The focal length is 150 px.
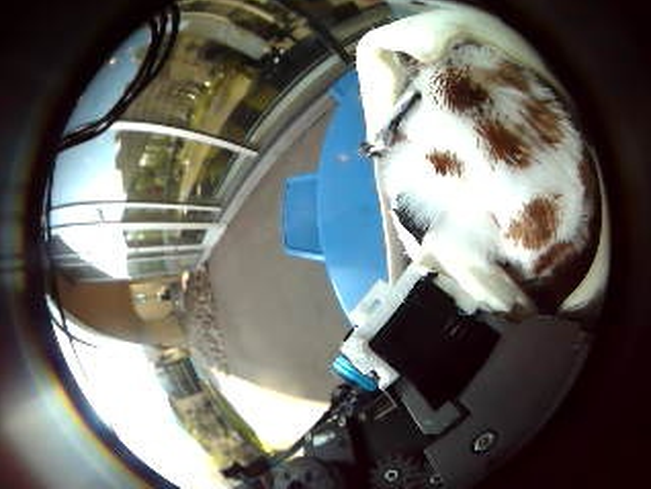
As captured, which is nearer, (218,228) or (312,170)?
(312,170)

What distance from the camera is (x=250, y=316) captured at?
2274mm

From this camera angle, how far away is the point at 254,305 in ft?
7.01

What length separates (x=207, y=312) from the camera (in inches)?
146.00

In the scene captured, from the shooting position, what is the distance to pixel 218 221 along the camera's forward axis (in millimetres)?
2236

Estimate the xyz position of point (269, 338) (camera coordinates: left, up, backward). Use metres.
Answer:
(0.838, -1.421, -2.046)

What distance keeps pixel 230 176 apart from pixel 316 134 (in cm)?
124.6

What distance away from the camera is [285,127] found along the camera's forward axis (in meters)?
1.21

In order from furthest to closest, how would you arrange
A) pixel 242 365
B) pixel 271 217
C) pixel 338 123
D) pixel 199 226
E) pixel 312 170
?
pixel 242 365, pixel 199 226, pixel 271 217, pixel 312 170, pixel 338 123

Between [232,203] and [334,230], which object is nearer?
[334,230]

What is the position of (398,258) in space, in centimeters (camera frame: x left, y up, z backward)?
(-7.9, -1.6, -16.0)

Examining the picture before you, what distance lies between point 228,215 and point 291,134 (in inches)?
64.49

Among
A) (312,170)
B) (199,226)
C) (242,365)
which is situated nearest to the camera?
(312,170)

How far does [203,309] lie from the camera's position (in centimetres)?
385.5

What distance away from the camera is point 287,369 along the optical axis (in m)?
1.92

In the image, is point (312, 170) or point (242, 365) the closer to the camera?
point (312, 170)

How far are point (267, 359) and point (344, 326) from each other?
1.90 m

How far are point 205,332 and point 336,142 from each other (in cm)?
641.4

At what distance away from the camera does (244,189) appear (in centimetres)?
181.1

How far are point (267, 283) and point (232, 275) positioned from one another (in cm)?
110.6

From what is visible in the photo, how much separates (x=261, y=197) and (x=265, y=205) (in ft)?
0.50

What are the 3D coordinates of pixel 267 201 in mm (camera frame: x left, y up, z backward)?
(697, 511, -1749)

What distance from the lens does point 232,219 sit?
234.2 centimetres
